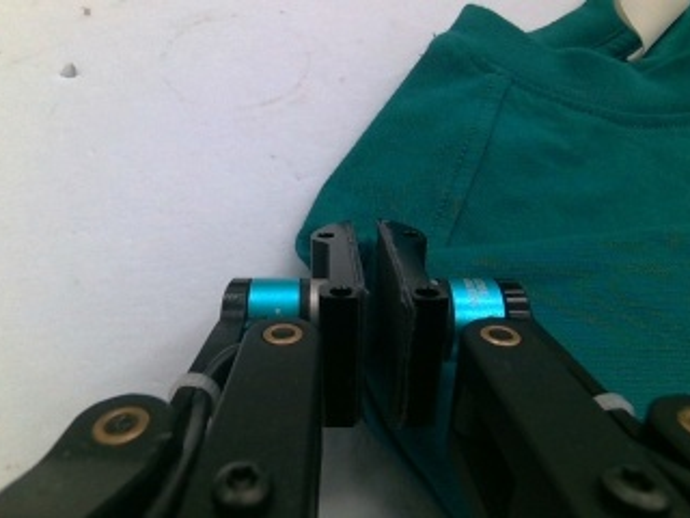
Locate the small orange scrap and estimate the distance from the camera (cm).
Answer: not found
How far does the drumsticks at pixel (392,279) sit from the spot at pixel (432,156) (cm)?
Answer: not in the image
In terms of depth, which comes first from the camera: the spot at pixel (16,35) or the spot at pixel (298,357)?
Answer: spot at pixel (298,357)
